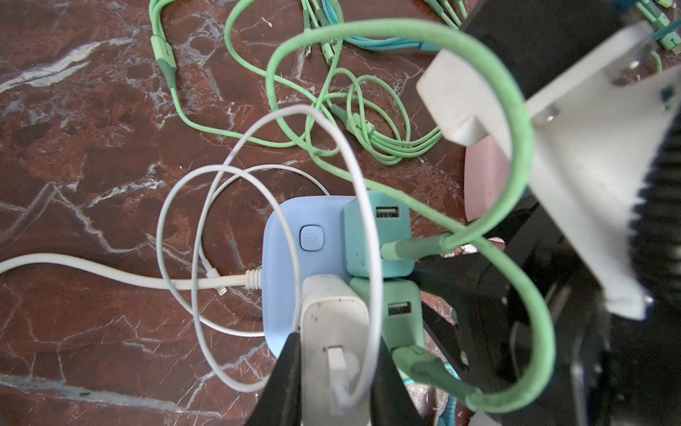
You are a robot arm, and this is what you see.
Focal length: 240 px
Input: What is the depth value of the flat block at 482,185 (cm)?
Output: I'd estimate 18.3 cm.
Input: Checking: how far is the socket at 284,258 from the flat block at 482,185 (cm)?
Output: Looks like 15.5 cm.
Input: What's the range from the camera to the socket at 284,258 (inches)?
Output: Roughly 5.8 in.
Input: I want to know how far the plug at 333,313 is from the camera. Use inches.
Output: The depth is 3.2 in.
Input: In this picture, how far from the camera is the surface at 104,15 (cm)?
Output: It's roughly 20.2 cm from the lens.
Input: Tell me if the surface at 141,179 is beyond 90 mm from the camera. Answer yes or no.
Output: yes
